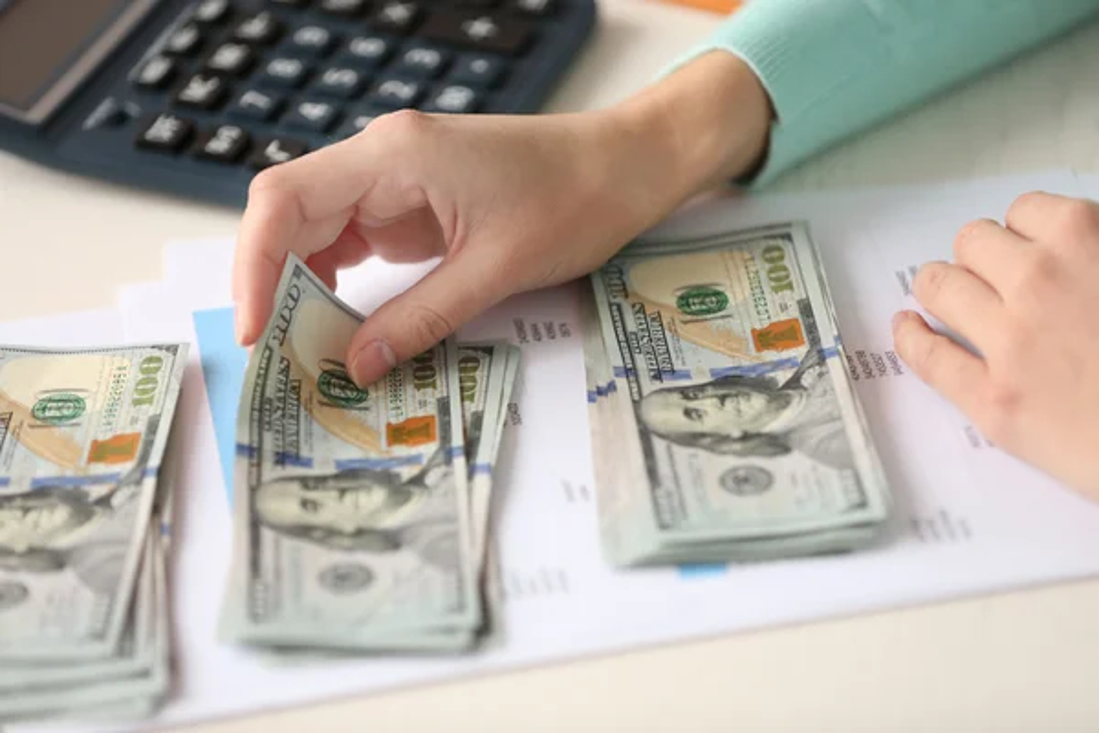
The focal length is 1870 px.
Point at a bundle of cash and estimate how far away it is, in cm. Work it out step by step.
Location: (361, 488)
Edge pixels: (354, 653), (361, 319)
Size in pixels = √((361 − 354)² + (653 − 319)²) = 334 px
Actual size ≈ 9.8 cm
Depth = focal length × actual size / size in pixels = 1870 × 9.8 / 334 = 54.9 cm
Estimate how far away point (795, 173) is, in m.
0.663
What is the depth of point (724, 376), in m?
0.578
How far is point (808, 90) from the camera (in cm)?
65.8
